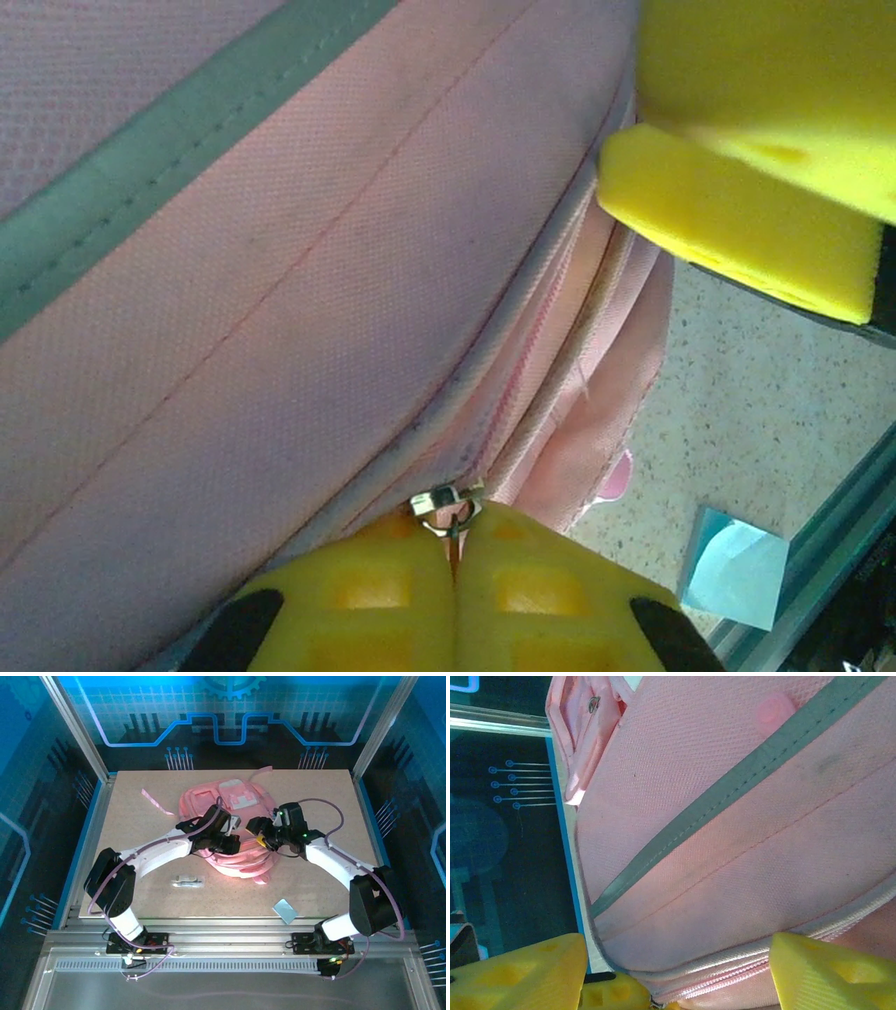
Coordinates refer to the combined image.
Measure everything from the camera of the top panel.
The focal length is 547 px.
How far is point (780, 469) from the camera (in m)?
0.318
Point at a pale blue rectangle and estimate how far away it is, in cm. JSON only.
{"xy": [735, 567], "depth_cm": 29.1}
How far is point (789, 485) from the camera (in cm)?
32.2
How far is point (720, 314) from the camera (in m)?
0.300
